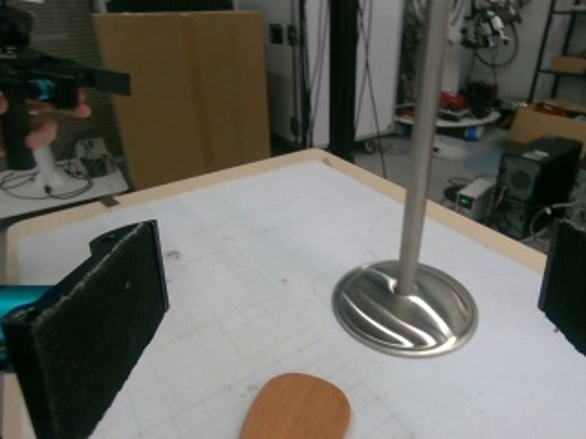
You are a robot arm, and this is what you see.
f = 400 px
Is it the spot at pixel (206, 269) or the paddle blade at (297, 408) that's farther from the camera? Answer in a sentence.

Given the spot at pixel (206, 269) and the paddle blade at (297, 408), the farther one from the lens is the spot at pixel (206, 269).

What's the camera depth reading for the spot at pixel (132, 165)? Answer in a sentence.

The camera sees the spot at pixel (132, 165) at a depth of 195.0 cm.

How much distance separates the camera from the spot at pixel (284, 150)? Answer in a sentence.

The distance between the lens and the spot at pixel (284, 150) is 258.1 cm.

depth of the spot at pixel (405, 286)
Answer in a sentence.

The estimated depth of the spot at pixel (405, 286) from the camera is 39.5 cm.

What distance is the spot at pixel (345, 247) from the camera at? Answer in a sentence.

The spot at pixel (345, 247) appears at a camera distance of 51.1 cm.

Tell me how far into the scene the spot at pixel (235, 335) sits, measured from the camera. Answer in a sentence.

The range from the camera to the spot at pixel (235, 335) is 38.5 cm.

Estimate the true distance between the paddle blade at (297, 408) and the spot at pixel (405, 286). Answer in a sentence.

The straight-line distance between the paddle blade at (297, 408) and the spot at pixel (405, 286) is 16.2 cm.

